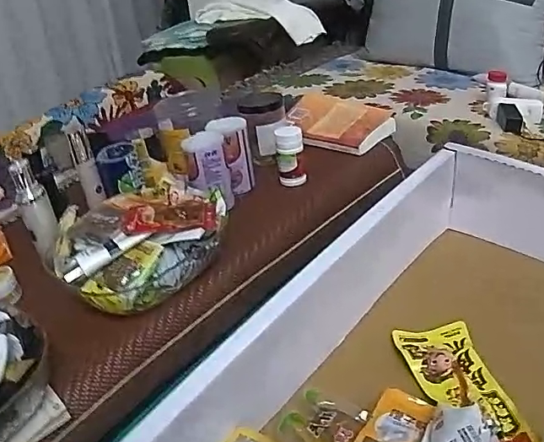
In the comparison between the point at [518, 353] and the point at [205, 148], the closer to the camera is the point at [518, 353].
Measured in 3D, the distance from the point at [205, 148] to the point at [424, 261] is 38.5 centimeters.
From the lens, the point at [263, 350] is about 34.5 centimeters away.
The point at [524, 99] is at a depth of 104.0 centimeters.
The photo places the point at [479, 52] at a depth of 132.2 centimeters.
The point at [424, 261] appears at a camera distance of 53.1 centimeters.
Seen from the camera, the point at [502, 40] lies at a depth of 128.4 centimeters.
